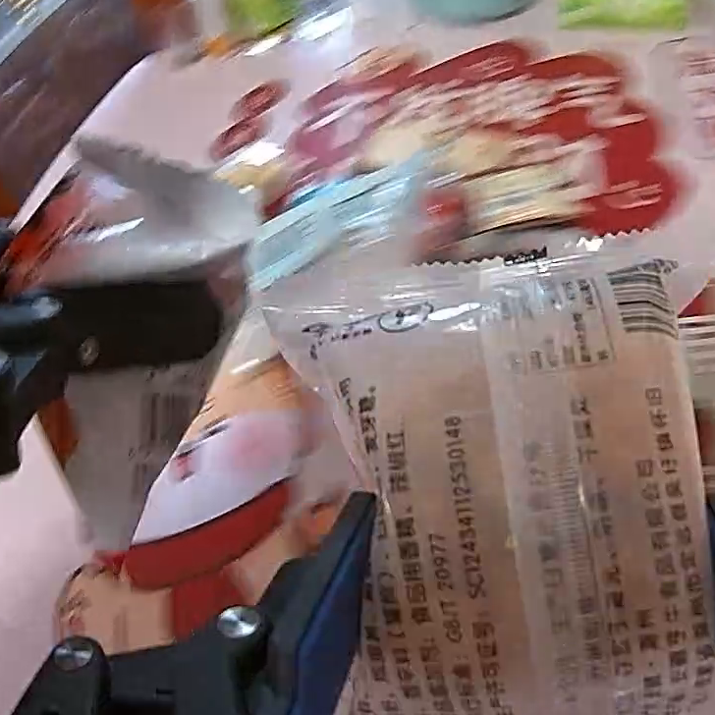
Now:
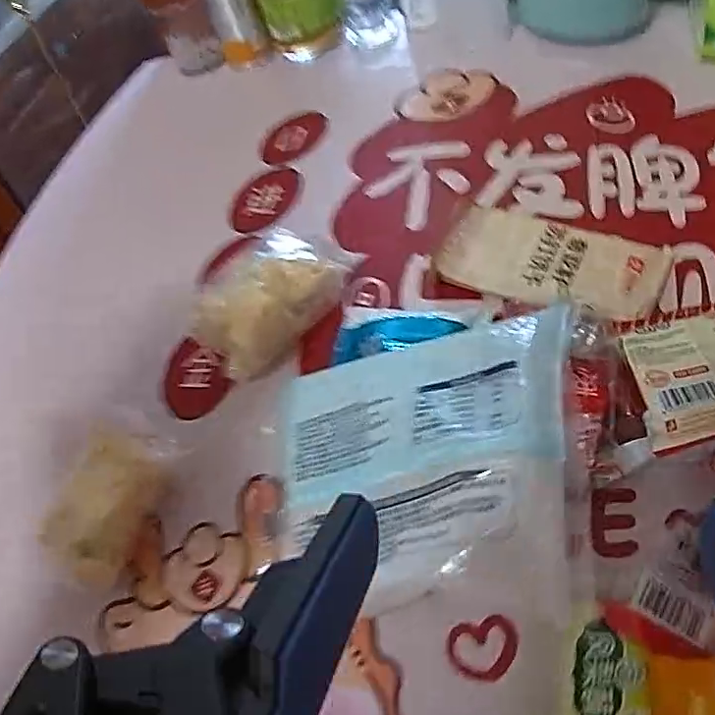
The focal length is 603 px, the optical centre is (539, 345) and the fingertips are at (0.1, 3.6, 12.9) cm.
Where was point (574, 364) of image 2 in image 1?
[433, 193]
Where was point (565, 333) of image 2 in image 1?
[427, 176]
